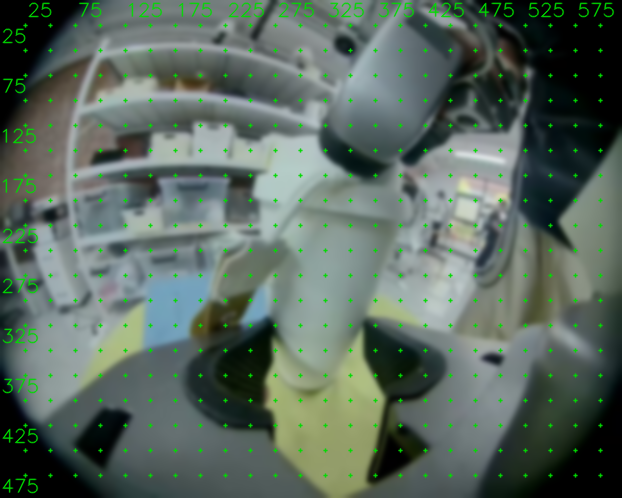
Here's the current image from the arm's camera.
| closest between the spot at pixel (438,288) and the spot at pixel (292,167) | the spot at pixel (292,167) |
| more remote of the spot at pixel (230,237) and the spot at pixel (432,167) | the spot at pixel (432,167) |
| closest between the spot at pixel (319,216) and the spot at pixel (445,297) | the spot at pixel (319,216) |
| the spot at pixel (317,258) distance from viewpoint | 7.0 centimeters |
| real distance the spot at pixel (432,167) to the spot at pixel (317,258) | 519.6 centimeters |
